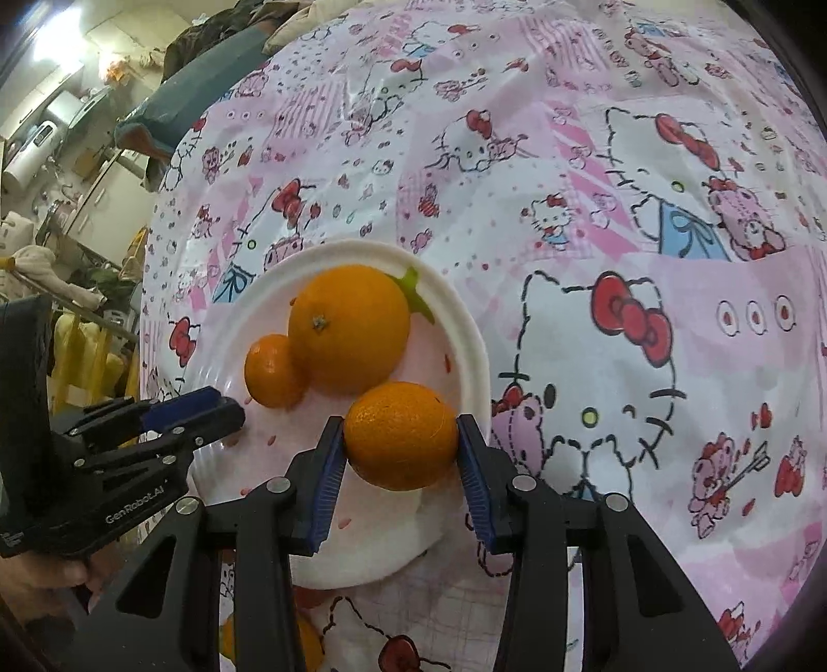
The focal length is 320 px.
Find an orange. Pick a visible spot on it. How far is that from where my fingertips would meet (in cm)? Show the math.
Where the fingertips would meet: at (403, 431), depth ~ 12.9 cm
Orange: at (400, 437), depth ~ 9.9 cm
Ahead = object depth - fingertip depth = 9.9 - 12.9 = -3.0 cm
Right of the fingertips ~ -0.1 cm
Down from the fingertips ~ -0.7 cm
Distance = sqrt(ahead**2 + right**2 + down**2) = sqrt((-3.0)**2 + (-0.1)**2 + (-0.7)**2) = 3.1 cm
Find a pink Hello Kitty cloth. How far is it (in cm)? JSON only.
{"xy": [620, 207], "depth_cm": 13.1}
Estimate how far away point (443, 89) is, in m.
0.222
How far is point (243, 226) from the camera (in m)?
0.275
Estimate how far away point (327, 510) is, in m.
0.078
